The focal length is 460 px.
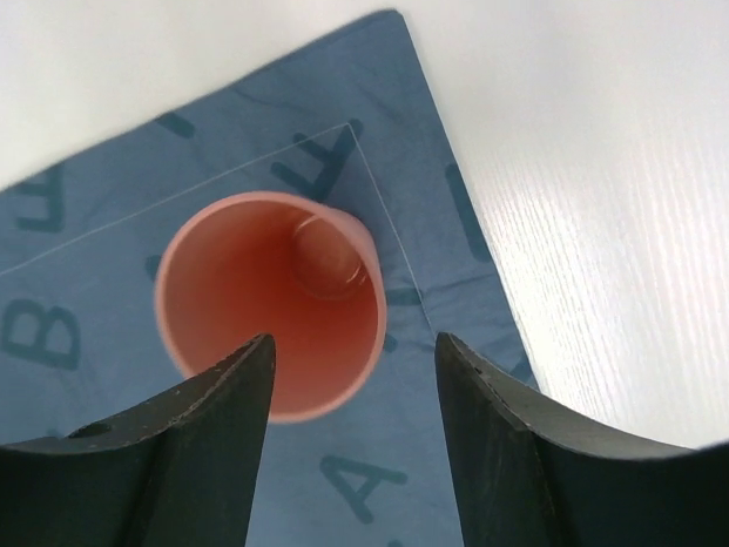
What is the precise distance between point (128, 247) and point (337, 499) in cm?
22.6

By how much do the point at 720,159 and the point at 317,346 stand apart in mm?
249

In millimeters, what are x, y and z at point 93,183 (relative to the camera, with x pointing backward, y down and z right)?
(-296, -58, -176)

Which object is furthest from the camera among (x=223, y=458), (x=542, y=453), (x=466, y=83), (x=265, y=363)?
(x=466, y=83)

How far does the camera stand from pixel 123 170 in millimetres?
293

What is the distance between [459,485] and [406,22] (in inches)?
9.61

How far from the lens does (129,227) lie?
29.9 centimetres

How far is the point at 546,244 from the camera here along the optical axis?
276 millimetres

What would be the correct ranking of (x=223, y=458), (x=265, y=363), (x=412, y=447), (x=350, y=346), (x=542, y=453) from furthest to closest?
(x=412, y=447), (x=350, y=346), (x=265, y=363), (x=223, y=458), (x=542, y=453)

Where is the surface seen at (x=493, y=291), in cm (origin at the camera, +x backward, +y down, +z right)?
(-28.4, 1.1, 8.0)

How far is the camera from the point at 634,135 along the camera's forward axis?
0.855 ft

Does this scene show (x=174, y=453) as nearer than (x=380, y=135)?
Yes

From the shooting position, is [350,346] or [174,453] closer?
[174,453]

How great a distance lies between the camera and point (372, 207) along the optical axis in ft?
0.925

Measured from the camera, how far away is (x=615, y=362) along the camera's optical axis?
0.937 ft

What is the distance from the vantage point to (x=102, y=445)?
2.43 inches

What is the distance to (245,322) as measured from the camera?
221mm

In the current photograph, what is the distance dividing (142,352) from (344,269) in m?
0.154

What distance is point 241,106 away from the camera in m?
0.278

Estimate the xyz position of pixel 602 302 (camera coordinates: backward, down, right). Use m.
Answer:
(-0.280, 0.018, 0.146)

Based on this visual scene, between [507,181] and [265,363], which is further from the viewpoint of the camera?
[507,181]

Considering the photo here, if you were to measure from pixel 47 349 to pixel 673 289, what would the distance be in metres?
0.416

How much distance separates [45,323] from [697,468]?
378 millimetres
